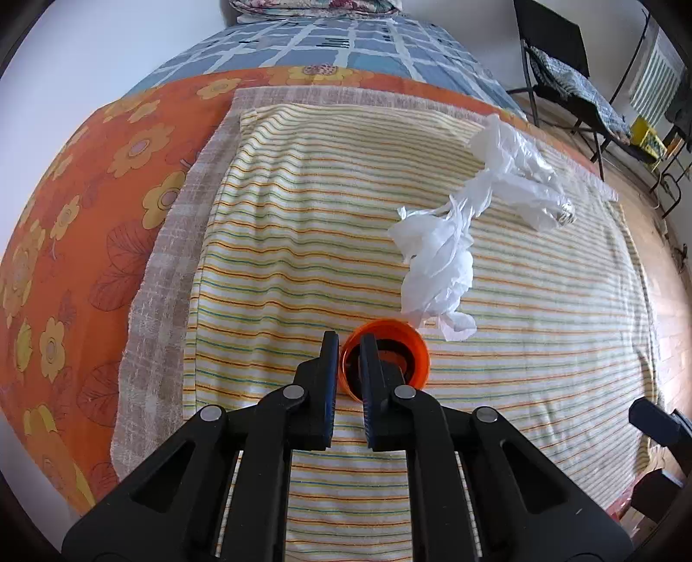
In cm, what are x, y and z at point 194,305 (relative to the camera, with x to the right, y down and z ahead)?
(-9.1, 2.0, 14.0)

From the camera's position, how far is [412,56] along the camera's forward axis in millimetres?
476

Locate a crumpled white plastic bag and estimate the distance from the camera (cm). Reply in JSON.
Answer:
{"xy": [437, 264], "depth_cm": 12.0}

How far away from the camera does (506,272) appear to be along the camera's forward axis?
0.178 metres

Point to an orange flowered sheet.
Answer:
(87, 195)

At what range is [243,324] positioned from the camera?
0.143 metres

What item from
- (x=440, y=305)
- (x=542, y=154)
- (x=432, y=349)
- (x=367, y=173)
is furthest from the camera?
(x=542, y=154)

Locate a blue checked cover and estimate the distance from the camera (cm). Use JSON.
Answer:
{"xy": [346, 48], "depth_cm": 46.9}

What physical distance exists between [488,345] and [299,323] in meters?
0.121

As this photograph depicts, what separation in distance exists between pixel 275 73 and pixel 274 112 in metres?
0.175

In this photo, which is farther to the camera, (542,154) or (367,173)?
(542,154)

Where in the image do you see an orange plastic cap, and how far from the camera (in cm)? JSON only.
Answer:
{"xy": [402, 346], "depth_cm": 13.2}

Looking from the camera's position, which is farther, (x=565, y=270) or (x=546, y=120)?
(x=546, y=120)

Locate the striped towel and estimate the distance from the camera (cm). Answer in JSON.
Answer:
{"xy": [303, 216], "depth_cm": 18.0}

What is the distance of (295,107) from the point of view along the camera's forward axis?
237 millimetres

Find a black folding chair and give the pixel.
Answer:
(553, 37)

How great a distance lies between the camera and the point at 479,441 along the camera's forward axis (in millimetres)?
54

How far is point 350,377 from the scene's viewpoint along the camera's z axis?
122 millimetres

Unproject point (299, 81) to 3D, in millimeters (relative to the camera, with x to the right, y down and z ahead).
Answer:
(-68, -272, 304)

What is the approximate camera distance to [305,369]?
0.314 ft

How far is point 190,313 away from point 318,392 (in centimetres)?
10.3

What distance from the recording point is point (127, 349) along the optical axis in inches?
5.16

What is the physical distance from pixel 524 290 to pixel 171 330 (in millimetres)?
253
